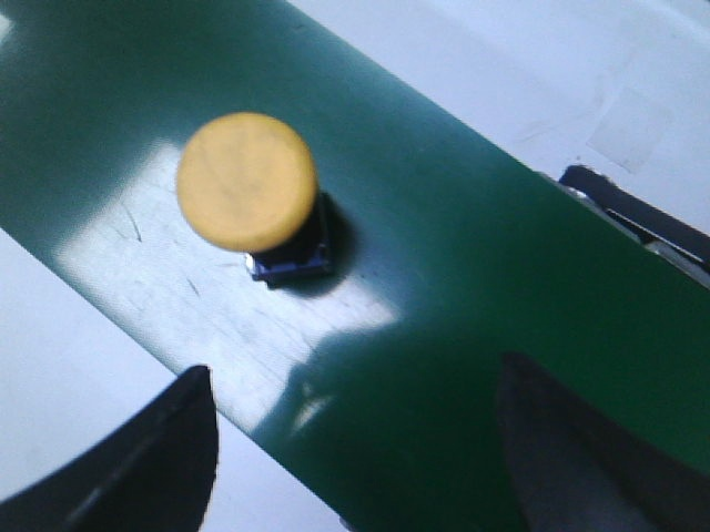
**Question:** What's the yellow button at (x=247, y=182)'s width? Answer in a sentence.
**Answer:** For the yellow button at (x=247, y=182), the width is 34 mm.

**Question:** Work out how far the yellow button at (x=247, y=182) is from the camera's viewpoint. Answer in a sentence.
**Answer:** The estimated depth of the yellow button at (x=247, y=182) from the camera is 135 mm.

